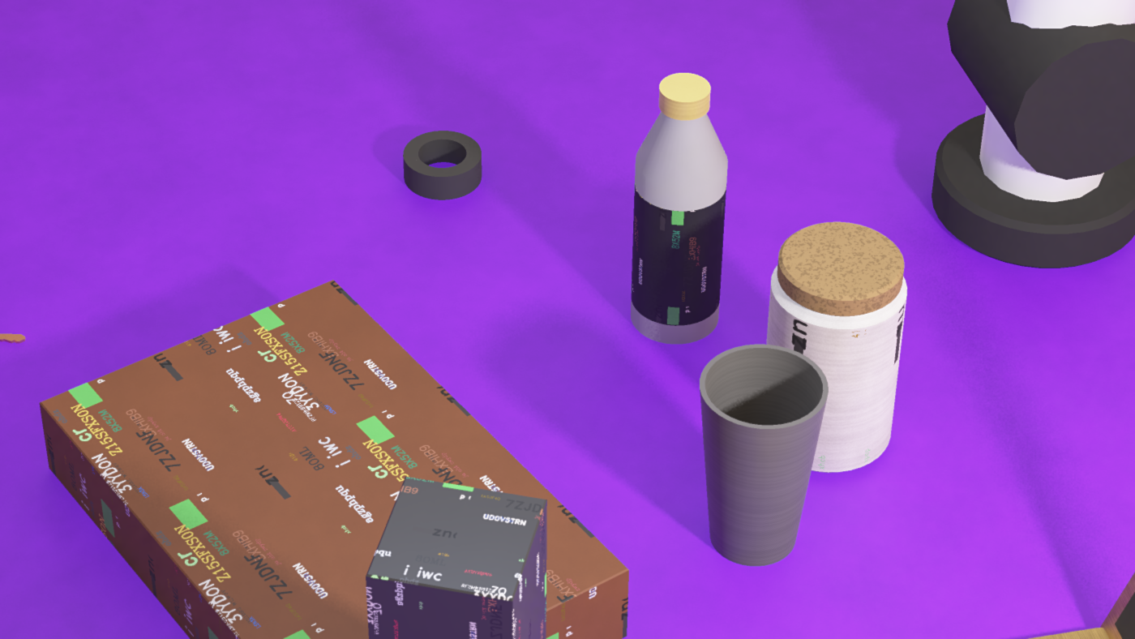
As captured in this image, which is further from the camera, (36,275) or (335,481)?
(36,275)

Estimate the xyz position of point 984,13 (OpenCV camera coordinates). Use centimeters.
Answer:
(26.2, -19.2, 172.5)

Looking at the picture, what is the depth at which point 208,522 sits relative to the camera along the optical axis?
1.497 m

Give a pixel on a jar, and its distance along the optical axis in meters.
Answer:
(844, 332), 1.533 meters

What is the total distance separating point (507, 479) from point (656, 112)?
0.440 meters

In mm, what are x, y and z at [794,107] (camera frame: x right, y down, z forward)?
(156, -146, 1894)

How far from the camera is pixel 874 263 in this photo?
1545 mm

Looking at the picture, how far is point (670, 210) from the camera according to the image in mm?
1633

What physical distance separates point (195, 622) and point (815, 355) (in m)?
0.374

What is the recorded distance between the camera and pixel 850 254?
5.092 feet

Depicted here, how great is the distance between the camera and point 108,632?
1.505 m

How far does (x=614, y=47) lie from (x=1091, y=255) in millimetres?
389

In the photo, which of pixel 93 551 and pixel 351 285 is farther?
pixel 351 285

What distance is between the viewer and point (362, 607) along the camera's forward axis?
144.8 centimetres

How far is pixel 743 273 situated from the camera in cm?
175.2

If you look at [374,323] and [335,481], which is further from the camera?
[374,323]

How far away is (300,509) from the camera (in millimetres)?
1505

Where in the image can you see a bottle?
[678,217]

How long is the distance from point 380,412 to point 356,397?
0.75 inches
